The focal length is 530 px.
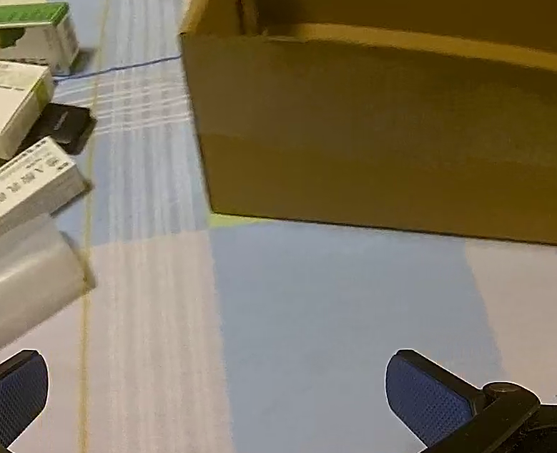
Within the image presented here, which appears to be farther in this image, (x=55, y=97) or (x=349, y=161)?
(x=55, y=97)

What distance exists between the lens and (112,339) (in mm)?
266

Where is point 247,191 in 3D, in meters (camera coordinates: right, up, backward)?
(-0.017, 0.019, -0.292)

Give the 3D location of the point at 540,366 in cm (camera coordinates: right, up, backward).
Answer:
(14.2, -7.4, -25.6)

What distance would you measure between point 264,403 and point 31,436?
11.8 centimetres

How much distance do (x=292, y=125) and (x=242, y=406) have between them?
0.135 m

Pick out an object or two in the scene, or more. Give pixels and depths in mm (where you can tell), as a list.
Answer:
- clear plastic cup (18, 283)
- green medicine box (14, 36): 361 mm
- open cardboard box (465, 161): 251 mm

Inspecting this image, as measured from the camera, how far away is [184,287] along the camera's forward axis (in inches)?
11.22

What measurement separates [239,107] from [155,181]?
10.8 cm

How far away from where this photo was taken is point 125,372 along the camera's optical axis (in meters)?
0.255

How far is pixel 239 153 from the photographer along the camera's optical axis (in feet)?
0.877

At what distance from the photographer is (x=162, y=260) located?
29.5 centimetres

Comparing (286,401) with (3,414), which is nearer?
(3,414)

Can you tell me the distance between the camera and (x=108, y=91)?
0.379m

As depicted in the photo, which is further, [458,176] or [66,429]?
[458,176]

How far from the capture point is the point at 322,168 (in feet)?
0.886

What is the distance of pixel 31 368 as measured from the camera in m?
0.108

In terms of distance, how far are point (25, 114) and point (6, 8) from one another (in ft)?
0.401
